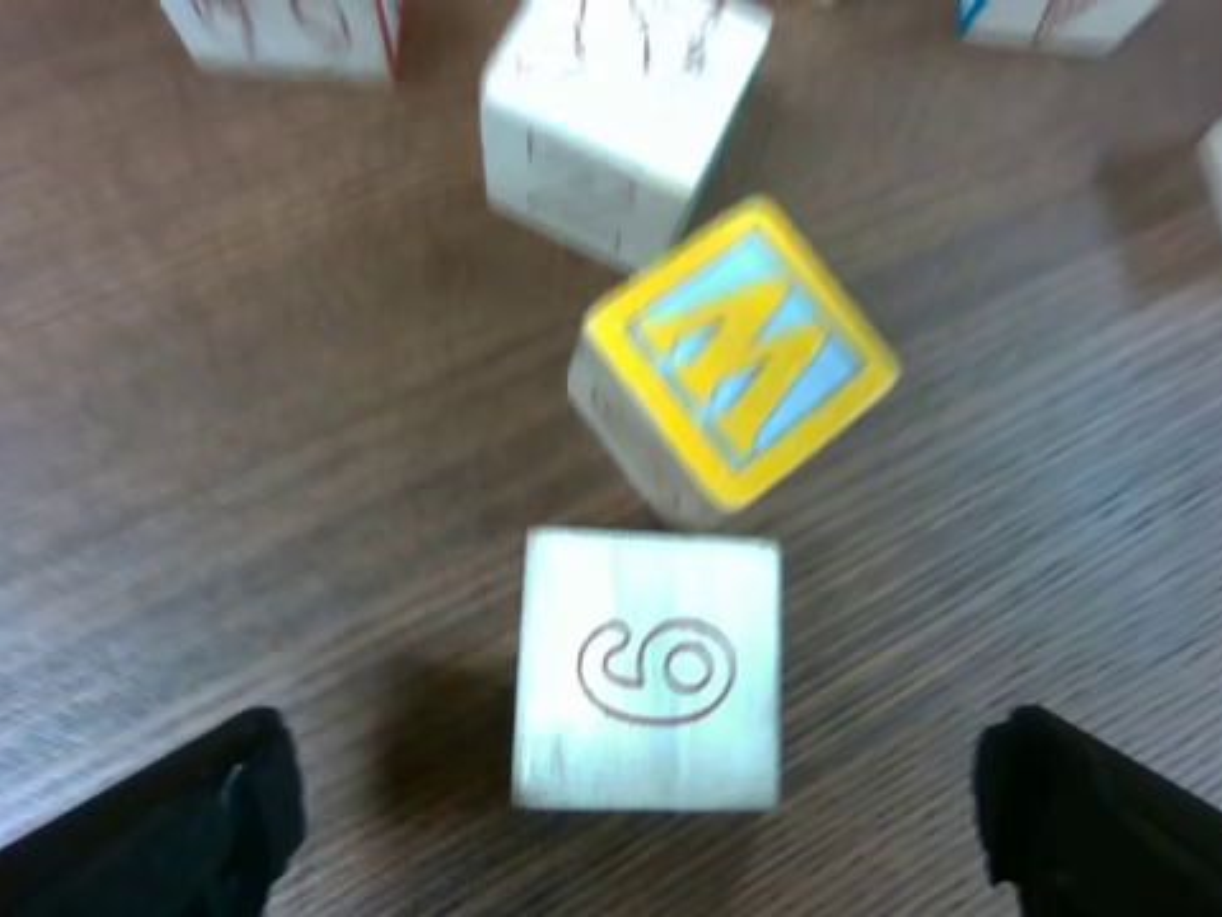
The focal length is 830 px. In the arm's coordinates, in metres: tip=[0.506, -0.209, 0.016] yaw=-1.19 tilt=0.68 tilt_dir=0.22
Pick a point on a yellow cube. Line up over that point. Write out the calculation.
Yellow cube: pixel (731, 365)
Where the gripper would land: (643, 753)
Error right in the image ≈ 0.010 m
Error up in the image ≈ 0.046 m
Image right, in the arm's axes = (cos(yaw), sin(yaw)) = (cos(-1.19), sin(-1.19)) = (0.372, -0.928)
Image up, in the arm's axes = (-sin(yaw), cos(yaw)) = (0.928, 0.372)
Move = error right * image right + error up * image up = 0.010 * (0.372, -0.928) + 0.046 * (0.928, 0.372) = (0.046, 0.008) m
New position = tip + move = (0.506, -0.209) + (0.046, 0.008) = (0.552, -0.201) m
Distance to move = sqrt(0.046^2 + 0.008^2) = 0.047 m
Lined up before the move (within 0.02 m)? 0.047 >= 0.02, so no
